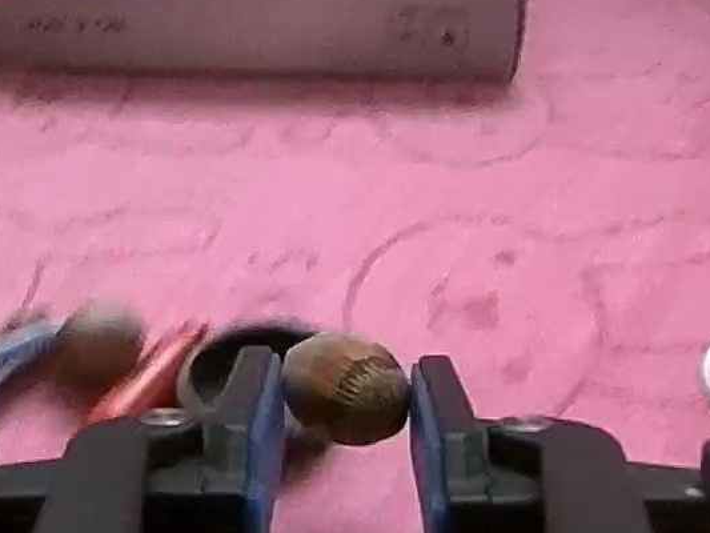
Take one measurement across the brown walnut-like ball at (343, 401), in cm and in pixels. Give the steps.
True span ≈ 1.6 cm
Opposite edges: (339, 444), (350, 334)
Span in the image = √((350 − 339)² + (444 − 334)²) = 111 px
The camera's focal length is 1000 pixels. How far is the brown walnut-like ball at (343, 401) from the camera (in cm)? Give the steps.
Distance = focal length × true span / span in the image = 1000 × 1.6 / 111 = 14.4 cm
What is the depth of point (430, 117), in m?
0.312
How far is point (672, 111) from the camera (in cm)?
31.4
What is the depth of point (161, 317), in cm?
23.1
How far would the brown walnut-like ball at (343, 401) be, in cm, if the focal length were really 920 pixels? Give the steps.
Distance = focal length × true span / span in the image = 920 × 1.6 / 111 = 13.3 cm
